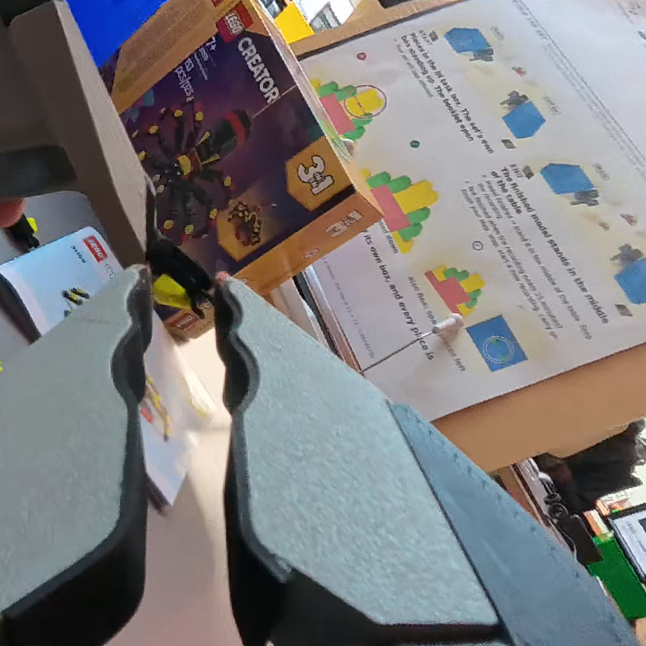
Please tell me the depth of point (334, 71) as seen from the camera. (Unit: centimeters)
Estimated at 47.3 cm.
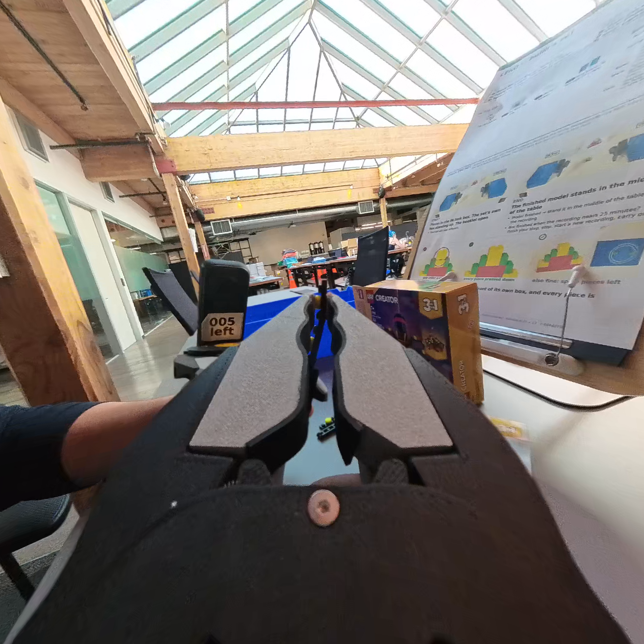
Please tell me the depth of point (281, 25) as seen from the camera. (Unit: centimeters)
Estimated at 478.5 cm.
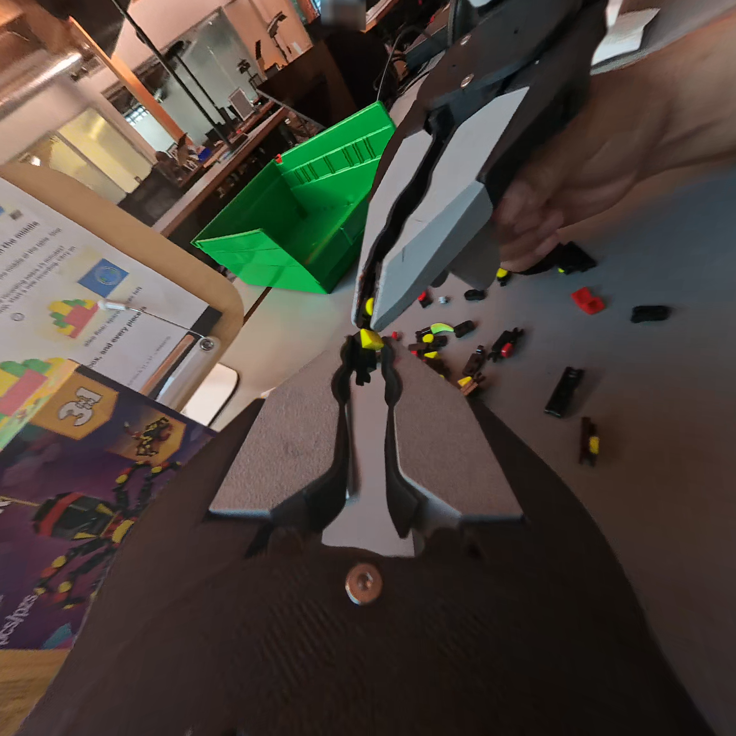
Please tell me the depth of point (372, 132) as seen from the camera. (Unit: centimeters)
Estimated at 38.0 cm.
